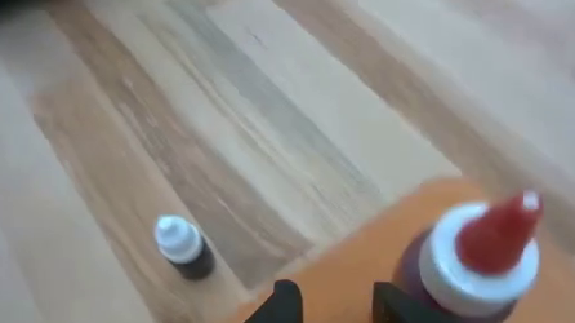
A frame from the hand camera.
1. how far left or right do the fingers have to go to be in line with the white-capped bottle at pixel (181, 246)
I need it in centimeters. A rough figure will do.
6 cm to the left or so.
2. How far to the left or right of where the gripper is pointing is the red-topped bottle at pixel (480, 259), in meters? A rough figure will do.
From here, 0.03 m to the right.
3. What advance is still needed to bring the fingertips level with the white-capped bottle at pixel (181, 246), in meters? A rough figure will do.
Around 0.07 m forward.
